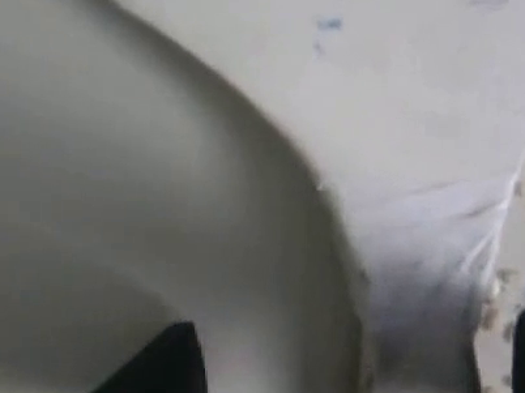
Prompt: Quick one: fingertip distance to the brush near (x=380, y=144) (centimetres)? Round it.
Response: 4 centimetres

